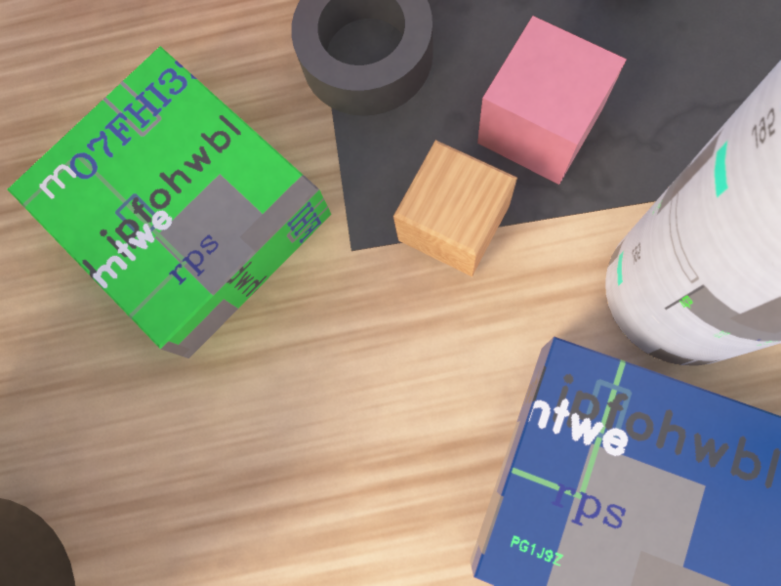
the block at pixel <547, 99> ↔ pixel <59, 202> distance ... 167mm
pixel <423, 519> camera depth ... 226mm
real distance the cube at pixel <454, 207> to the box at pixel <171, 203> ... 95mm
the block at pixel <547, 99> z-depth ... 217mm
camera depth of pixel <327, 60> ... 243mm
the box at pixel <171, 203> z-depth ... 228mm
